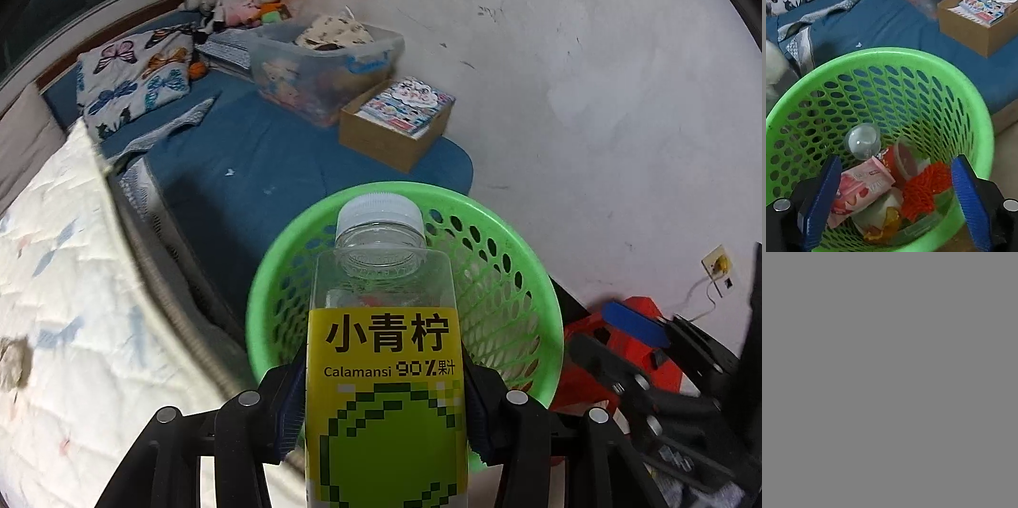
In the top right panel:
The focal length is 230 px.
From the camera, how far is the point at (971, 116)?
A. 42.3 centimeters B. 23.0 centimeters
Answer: B.
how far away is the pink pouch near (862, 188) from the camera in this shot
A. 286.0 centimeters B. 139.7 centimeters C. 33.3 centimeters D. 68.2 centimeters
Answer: C.
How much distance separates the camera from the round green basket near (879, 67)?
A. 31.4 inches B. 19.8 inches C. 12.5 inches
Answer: C.
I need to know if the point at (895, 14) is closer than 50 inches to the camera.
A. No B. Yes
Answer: B.
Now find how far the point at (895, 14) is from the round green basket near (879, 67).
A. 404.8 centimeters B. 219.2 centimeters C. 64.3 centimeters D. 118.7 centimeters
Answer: C.
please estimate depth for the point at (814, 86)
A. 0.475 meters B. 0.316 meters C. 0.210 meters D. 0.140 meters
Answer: B.
